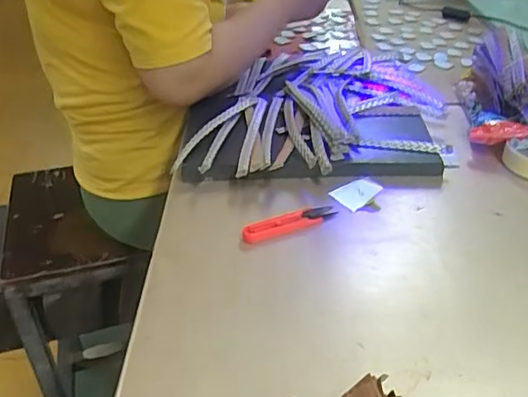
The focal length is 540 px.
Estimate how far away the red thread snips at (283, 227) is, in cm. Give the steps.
Opposite edges: (241, 237), (335, 210)
Actual span ≈ 10.0 cm
Apparent span = √((335 − 241)² + (237 − 210)²) = 98 px
Distance = focal length × actual span ÷ apparent span = 540 × 10.0 ÷ 98 = 55.1 cm
